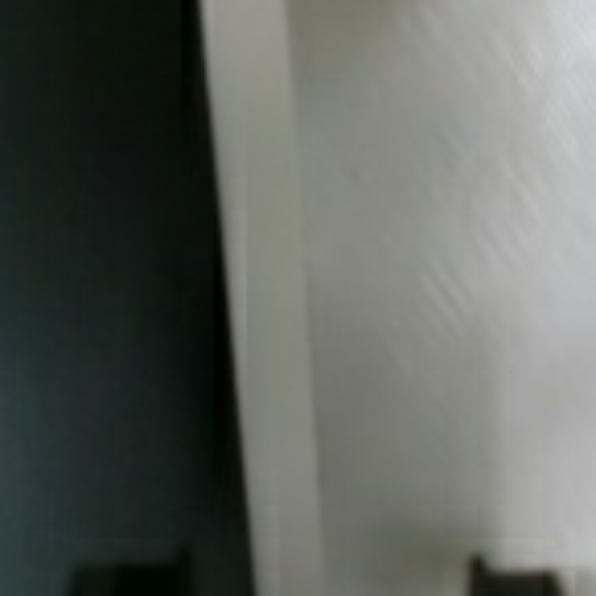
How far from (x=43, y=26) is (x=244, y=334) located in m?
0.034

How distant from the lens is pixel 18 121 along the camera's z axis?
84 mm

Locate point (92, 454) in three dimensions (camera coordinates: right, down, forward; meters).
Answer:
(-0.029, 0.013, 0.093)

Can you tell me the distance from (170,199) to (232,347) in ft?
0.046

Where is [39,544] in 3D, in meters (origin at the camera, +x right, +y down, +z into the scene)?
(-0.038, 0.020, 0.095)

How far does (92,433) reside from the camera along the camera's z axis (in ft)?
0.303

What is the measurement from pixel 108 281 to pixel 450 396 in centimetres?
4.8

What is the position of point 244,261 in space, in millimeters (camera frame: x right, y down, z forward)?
(-7, -3, 81)

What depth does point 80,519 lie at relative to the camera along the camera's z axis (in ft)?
0.311

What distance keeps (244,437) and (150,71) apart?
30mm

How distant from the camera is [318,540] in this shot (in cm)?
9.0

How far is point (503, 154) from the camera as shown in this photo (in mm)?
85

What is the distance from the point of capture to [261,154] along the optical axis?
0.078m

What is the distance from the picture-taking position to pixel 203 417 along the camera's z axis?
0.092m

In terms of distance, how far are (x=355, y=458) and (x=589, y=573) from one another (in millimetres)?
36

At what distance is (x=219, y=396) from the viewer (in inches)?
3.51

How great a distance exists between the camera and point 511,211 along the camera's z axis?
0.086m

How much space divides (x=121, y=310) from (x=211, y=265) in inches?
0.54
